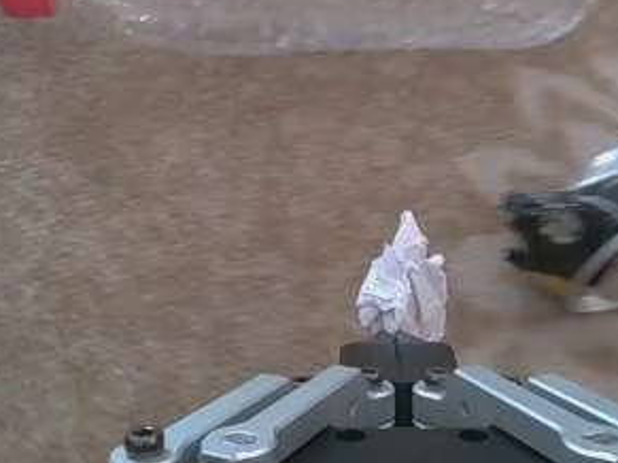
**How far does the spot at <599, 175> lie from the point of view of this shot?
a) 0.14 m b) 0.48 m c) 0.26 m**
c

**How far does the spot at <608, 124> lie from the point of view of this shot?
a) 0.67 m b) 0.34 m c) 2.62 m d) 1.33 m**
b

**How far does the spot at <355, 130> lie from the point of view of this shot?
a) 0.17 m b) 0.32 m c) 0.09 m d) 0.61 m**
b

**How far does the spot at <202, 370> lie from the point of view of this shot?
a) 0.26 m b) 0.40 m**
a

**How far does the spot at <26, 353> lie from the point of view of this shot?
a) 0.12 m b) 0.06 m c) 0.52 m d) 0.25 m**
d

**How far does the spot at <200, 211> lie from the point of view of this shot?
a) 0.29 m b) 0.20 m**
a

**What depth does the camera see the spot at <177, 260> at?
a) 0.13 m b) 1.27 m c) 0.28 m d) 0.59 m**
c

